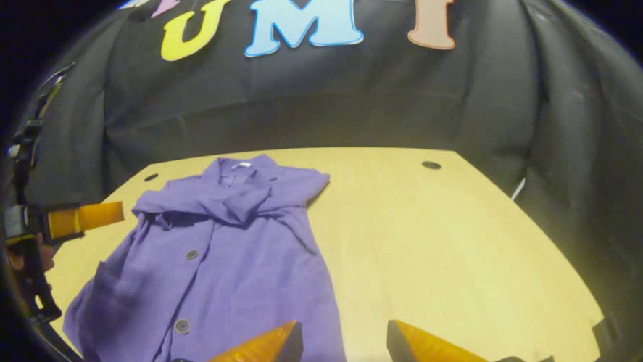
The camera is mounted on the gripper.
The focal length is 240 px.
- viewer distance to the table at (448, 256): 10.3 inches
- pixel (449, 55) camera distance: 20.4 inches
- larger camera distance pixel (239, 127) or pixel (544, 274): pixel (239, 127)
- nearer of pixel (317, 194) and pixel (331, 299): pixel (331, 299)
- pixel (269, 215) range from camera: 13.8 inches
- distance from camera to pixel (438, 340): 3.3 inches
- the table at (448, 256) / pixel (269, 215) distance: 10.7 inches
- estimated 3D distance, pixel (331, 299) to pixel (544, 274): 12.3 inches
